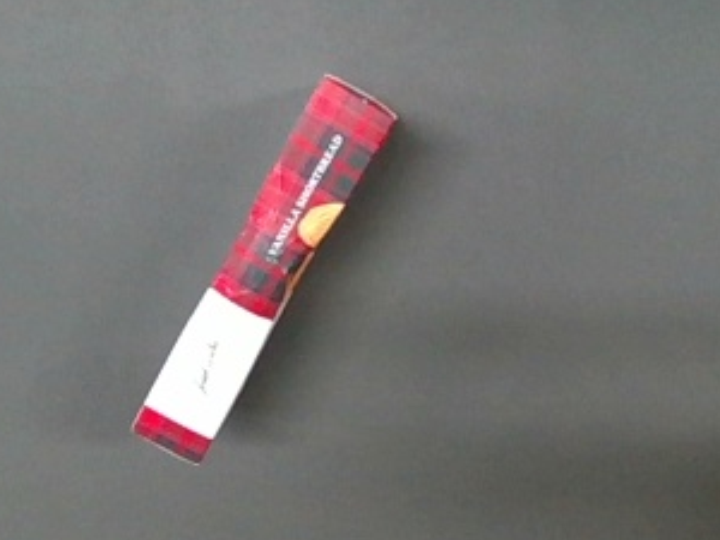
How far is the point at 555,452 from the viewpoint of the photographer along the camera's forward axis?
584 mm

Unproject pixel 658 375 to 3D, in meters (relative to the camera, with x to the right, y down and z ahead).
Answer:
(0.186, 0.066, 0.578)

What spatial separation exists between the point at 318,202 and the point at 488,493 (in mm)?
232

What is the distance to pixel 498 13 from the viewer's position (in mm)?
539

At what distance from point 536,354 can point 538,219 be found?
83 millimetres

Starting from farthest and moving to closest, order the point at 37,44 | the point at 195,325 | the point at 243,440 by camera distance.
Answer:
the point at 243,440
the point at 37,44
the point at 195,325

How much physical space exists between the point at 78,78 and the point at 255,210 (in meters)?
0.14

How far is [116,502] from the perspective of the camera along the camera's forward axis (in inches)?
22.99

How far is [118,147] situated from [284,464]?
21.8 cm

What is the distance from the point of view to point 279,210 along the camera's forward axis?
1.566ft

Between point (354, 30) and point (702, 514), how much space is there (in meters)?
0.38

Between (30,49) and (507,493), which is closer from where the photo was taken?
(30,49)

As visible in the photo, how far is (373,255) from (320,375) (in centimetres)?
8.1

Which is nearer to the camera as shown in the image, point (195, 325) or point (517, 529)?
point (195, 325)

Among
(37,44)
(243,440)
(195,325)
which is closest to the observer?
(195,325)

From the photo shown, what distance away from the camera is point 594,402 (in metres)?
0.58

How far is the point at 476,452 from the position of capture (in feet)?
1.91

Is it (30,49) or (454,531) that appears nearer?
(30,49)

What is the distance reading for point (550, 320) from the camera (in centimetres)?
57.1

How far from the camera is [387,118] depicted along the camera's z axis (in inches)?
18.88

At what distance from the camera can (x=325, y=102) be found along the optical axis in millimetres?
470

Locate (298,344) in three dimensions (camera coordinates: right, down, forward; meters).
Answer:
(-0.038, 0.046, 0.571)

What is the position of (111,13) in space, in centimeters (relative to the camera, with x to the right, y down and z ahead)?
(-14.0, -14.4, 53.4)
